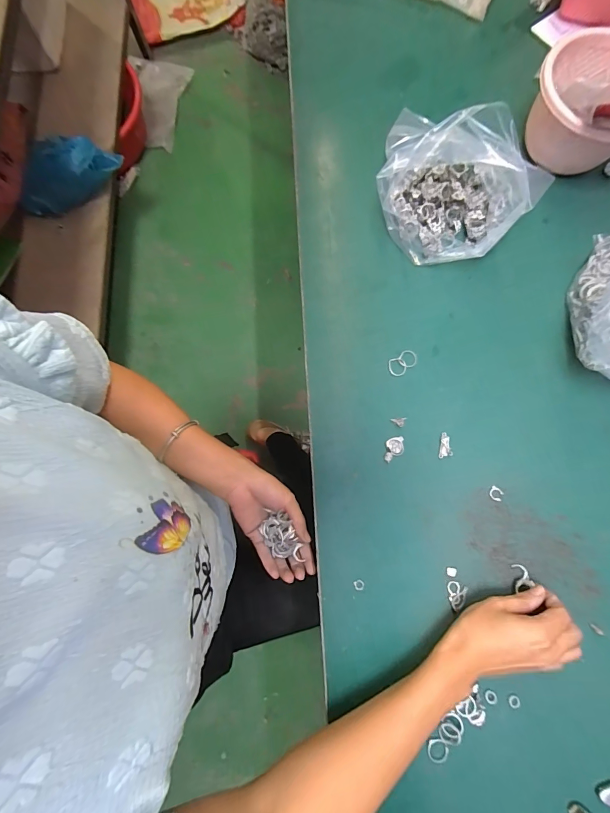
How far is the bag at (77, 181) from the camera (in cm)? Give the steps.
Edges: (26, 162), (122, 162)
Real span ≈ 26.3 cm
Span in the image = 122 − 26 = 96 px
Focal length ≈ 360 px
Depth = focal length × real span / span in the image = 360 × 26.3 / 96 = 98.6 cm
